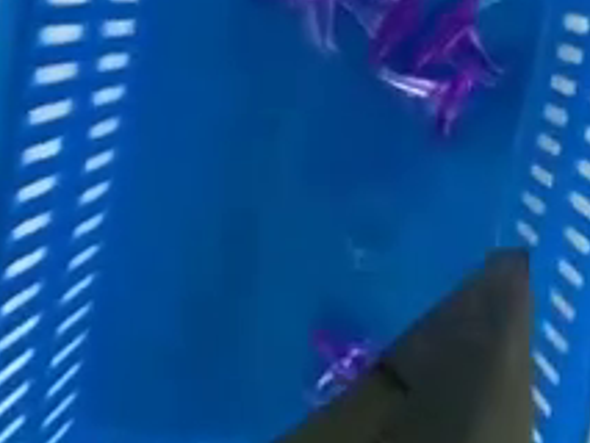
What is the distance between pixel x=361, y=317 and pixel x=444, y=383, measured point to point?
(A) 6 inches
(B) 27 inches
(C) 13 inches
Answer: (A) 6 inches
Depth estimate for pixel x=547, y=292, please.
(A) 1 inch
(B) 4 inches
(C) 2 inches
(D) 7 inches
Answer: (D) 7 inches
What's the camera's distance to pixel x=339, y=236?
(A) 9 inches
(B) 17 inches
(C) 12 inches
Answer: (A) 9 inches
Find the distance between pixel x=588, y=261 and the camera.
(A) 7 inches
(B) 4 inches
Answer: (A) 7 inches
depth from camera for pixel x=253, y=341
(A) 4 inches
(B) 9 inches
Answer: (B) 9 inches
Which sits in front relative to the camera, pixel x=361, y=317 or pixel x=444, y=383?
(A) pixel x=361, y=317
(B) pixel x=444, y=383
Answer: (B) pixel x=444, y=383
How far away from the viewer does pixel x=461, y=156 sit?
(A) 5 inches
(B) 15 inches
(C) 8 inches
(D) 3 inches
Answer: (C) 8 inches
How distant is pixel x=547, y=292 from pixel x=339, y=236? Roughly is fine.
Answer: 2 inches.
